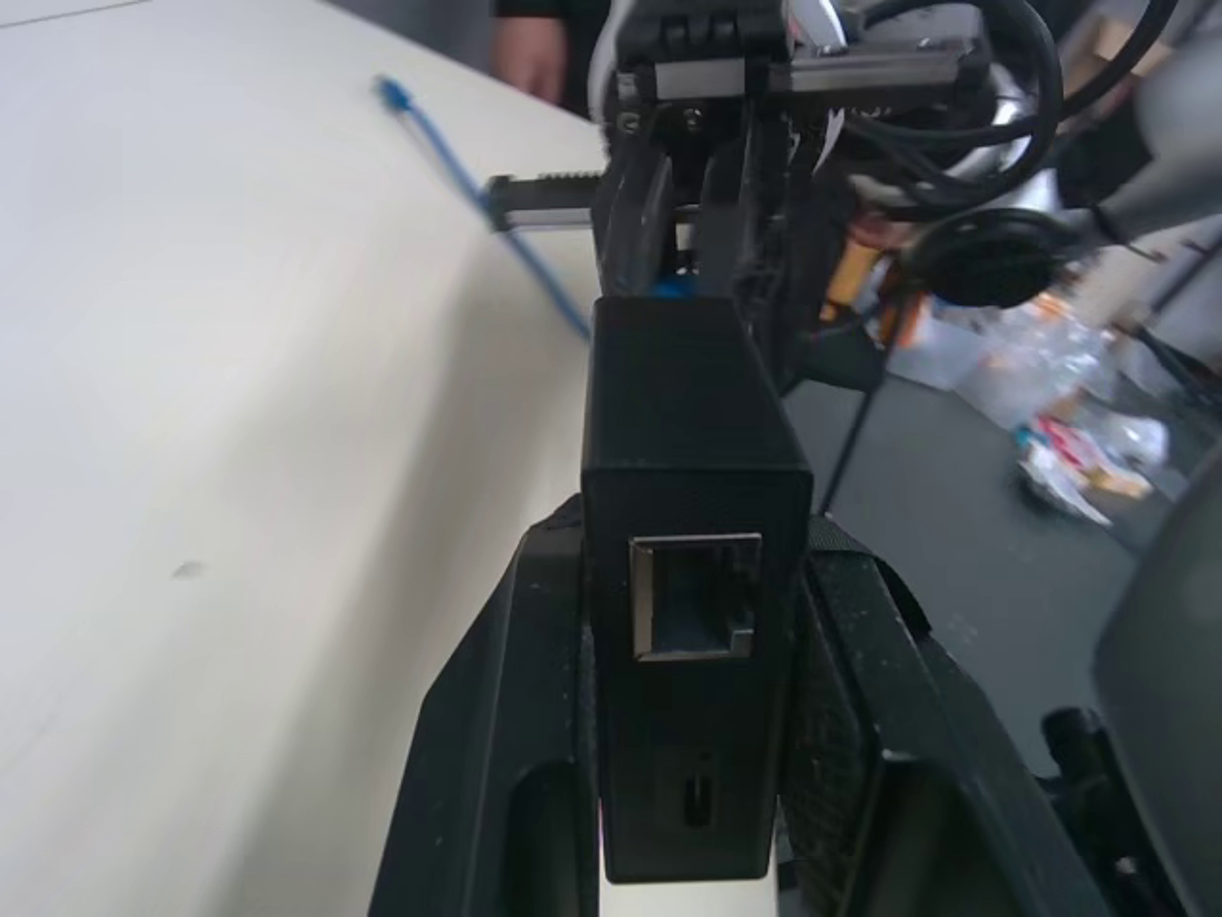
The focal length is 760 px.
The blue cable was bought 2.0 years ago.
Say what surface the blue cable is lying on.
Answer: It is lying on a white tabletop.
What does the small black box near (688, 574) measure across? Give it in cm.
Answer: around 1.9 cm
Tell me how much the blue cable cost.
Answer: I can't tell the blue cable's price from the photo.
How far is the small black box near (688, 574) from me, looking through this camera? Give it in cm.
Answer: around 7.1 cm
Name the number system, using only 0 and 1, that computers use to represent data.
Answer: Binary
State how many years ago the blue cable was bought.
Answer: 2.0 years ago
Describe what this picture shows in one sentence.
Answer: A gripper holds a black box-shaped object with a square metal-rimmed opening beside a white table, with another gripper-like device, a blue cable and a cluttered floor behind it.
